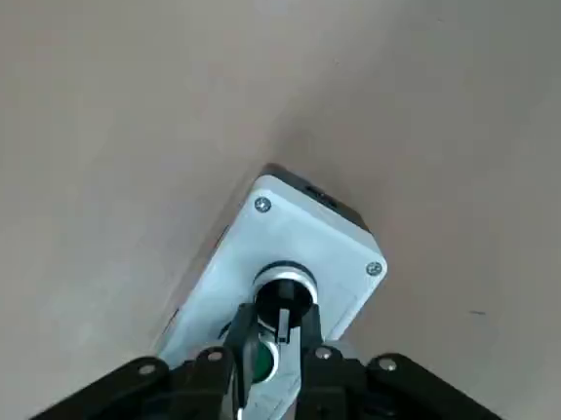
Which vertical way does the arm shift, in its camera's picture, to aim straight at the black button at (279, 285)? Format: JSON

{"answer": "up"}

